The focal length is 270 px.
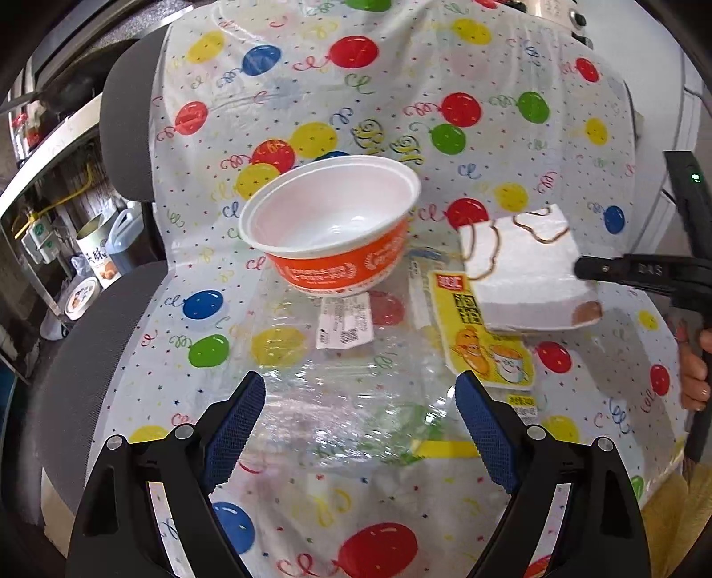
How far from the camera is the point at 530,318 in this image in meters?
0.186

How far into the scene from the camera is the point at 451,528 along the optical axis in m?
0.115

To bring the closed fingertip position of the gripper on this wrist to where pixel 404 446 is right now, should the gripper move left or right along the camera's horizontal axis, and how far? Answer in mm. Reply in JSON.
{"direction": "right", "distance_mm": 28}

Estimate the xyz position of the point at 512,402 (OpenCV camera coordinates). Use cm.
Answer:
(10.3, 6.6, 15.5)

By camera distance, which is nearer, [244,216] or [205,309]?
[244,216]

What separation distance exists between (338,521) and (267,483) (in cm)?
4.9

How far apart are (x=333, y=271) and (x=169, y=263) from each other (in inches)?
10.00

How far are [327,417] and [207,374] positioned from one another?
10.9 cm

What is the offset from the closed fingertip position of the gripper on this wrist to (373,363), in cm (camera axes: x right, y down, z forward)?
(1.0, 0.8, 6.0)

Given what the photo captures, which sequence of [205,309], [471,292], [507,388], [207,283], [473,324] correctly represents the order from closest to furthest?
[507,388], [473,324], [471,292], [205,309], [207,283]

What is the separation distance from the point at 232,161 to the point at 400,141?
0.596 ft

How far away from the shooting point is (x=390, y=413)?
0.535 ft

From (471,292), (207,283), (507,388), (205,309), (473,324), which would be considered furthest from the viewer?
(207,283)

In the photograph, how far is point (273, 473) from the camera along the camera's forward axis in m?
0.140

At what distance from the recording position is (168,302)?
0.256m

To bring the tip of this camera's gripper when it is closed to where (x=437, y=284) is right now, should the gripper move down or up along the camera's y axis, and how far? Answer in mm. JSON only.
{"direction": "up", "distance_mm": 51}

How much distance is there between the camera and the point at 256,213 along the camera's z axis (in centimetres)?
21.7

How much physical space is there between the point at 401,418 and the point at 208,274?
0.261 m

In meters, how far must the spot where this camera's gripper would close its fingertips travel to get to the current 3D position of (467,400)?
0.055

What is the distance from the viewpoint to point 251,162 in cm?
25.2

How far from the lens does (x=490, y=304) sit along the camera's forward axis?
0.668 feet

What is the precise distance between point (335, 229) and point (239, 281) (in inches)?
4.64

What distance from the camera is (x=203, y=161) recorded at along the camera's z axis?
243 mm

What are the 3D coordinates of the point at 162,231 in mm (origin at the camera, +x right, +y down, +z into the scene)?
(-248, -90, 273)

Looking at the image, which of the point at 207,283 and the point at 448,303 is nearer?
the point at 448,303

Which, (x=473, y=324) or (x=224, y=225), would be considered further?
(x=224, y=225)

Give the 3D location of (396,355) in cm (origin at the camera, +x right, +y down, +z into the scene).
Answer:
(2.8, 3.8, 19.8)
